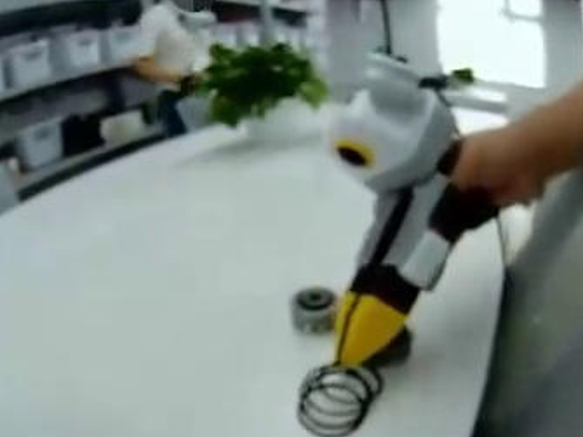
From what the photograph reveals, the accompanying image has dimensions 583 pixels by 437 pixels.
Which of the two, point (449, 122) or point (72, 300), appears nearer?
point (449, 122)

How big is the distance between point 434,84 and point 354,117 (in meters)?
3.66

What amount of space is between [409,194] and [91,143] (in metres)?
2.49

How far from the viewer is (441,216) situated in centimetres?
20.9

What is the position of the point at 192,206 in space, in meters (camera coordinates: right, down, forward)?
(-0.164, -0.024, 0.604)

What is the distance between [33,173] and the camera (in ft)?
6.04

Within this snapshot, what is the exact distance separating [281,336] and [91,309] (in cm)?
21.6

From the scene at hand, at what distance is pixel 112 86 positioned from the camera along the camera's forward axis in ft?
8.51

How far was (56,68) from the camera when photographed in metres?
1.85

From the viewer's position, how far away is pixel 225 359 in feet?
0.87

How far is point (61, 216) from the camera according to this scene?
684mm

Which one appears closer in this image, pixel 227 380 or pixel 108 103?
pixel 227 380

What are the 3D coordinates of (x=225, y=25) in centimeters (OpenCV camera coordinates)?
(-55.8, -183.2, 307.2)

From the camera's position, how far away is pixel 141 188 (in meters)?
0.76

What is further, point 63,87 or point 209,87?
point 63,87

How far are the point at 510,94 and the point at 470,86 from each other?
872mm

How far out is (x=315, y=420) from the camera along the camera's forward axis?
0.20m
